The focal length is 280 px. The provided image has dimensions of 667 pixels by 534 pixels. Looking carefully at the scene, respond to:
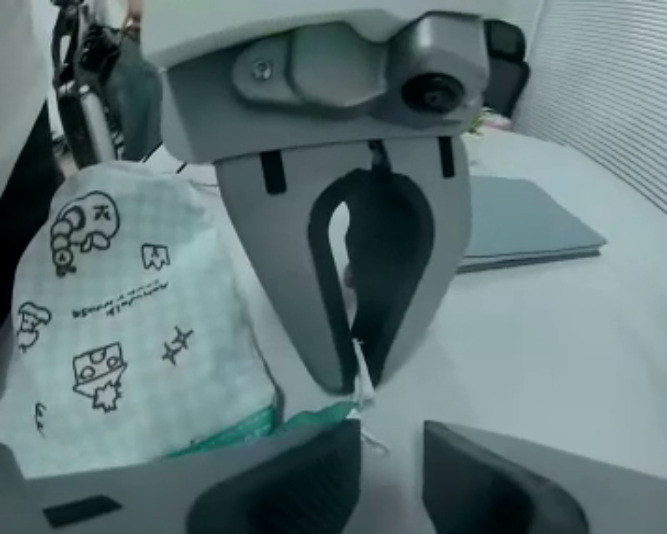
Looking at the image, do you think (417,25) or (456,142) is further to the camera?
(456,142)

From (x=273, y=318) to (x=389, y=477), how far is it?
0.100 meters

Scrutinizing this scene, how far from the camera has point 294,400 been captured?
123mm

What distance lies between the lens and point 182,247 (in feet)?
0.533

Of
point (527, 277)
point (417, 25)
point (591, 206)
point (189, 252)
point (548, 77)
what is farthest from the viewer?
point (548, 77)

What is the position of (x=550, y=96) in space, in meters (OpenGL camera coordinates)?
(0.881, 0.760, -0.878)

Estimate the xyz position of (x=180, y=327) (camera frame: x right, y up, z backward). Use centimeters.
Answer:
(-6.7, -2.5, -11.9)

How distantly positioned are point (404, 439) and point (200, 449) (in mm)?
82

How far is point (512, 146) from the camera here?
50.7cm

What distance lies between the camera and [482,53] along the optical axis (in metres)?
0.073

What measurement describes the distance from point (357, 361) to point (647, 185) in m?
1.036

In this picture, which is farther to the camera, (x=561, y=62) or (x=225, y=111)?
(x=561, y=62)

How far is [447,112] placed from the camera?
9.2cm

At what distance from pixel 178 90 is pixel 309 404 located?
0.435 feet

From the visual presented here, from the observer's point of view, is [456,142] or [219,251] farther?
[219,251]

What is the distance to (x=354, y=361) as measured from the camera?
4.83 inches

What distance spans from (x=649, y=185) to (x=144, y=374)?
1.117 meters

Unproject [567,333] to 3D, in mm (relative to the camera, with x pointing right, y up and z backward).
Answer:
(156, -45, -146)

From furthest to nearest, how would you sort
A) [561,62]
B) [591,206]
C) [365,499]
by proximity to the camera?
[561,62], [591,206], [365,499]

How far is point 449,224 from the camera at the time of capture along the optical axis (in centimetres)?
11.6

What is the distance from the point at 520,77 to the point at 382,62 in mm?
1431

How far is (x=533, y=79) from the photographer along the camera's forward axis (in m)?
0.959

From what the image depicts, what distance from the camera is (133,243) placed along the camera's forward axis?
0.145 metres
